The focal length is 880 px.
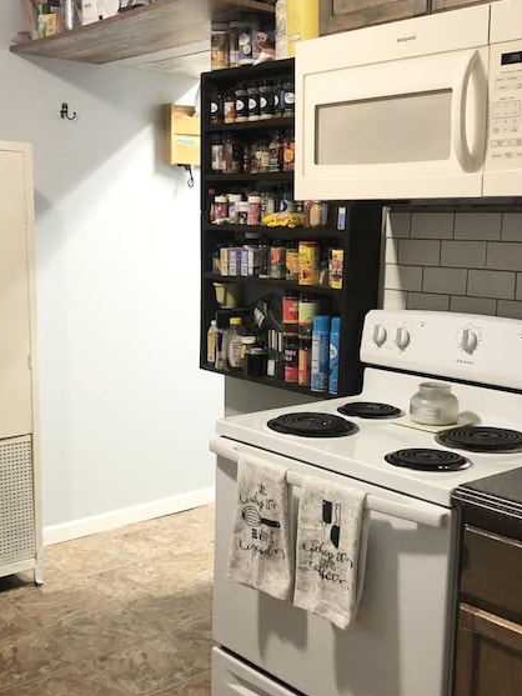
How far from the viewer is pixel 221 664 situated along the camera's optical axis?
228cm

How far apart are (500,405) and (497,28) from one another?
883 millimetres

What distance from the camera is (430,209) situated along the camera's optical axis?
2455 millimetres

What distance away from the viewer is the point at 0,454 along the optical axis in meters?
3.27

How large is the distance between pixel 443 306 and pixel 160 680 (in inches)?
56.3

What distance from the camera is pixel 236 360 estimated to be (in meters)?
2.92

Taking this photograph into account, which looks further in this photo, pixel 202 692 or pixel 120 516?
pixel 120 516

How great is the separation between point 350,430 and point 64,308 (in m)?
2.05

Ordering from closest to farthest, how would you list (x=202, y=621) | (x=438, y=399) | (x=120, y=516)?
(x=438, y=399), (x=202, y=621), (x=120, y=516)

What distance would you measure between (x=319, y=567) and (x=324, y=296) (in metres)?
1.08

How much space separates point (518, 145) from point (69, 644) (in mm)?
2135

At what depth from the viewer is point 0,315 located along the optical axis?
10.5 ft

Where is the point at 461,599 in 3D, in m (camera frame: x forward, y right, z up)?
(1.70, 0.39, -0.49)

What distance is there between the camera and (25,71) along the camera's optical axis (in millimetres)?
3585

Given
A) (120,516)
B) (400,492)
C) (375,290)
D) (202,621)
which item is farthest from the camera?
(120,516)

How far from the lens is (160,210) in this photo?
412 cm

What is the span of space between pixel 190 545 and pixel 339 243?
5.89ft

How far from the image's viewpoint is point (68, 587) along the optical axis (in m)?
3.40

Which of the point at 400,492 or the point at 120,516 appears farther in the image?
the point at 120,516

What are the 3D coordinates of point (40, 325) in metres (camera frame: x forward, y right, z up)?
(3.75, -0.94, 0.09)

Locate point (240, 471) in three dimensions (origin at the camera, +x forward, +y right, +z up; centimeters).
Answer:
(207, -5, -29)

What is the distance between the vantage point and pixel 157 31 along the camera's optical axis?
3.10 meters
